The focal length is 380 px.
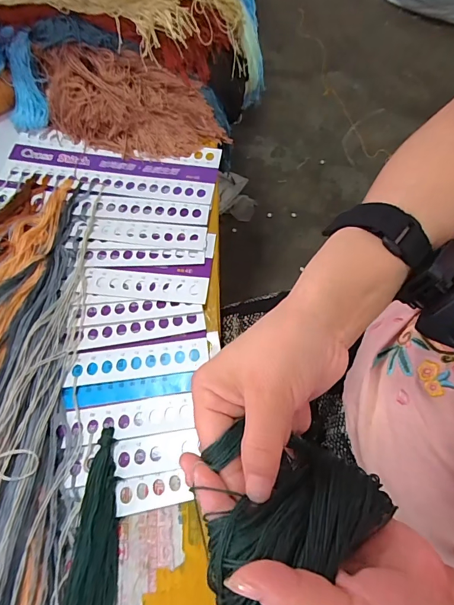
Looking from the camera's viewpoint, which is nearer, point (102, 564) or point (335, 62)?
point (102, 564)

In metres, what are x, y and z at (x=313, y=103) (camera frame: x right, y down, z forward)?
(0.274, -0.631, 1.229)

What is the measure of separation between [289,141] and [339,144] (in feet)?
0.50

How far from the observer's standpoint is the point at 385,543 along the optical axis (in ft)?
0.60

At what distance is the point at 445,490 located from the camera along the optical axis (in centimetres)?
27.0

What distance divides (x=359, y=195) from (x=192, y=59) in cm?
82.3

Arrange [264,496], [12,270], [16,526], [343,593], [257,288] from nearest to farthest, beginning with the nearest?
1. [343,593]
2. [264,496]
3. [16,526]
4. [12,270]
5. [257,288]

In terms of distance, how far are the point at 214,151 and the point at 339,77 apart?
103.1 cm

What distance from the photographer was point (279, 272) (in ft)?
3.43

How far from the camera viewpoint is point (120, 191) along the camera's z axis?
0.42 meters

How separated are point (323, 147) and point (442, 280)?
1.08 meters

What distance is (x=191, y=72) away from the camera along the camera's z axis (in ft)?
1.40

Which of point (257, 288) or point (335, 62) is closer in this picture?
point (257, 288)

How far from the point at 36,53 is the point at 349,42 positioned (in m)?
1.19

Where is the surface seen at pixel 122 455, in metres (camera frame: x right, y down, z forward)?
(-0.088, 0.129, 0.320)

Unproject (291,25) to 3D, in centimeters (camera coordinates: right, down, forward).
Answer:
(21.1, -91.1, 127.6)

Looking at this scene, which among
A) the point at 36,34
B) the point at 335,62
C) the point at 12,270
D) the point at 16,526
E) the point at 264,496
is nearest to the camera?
the point at 264,496

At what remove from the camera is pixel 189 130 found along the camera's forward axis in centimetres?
44.1

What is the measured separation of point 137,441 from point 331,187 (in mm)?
985

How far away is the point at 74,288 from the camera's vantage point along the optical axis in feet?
1.22

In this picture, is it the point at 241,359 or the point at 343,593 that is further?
the point at 241,359

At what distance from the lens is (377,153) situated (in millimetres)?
1154

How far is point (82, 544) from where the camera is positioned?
0.28m
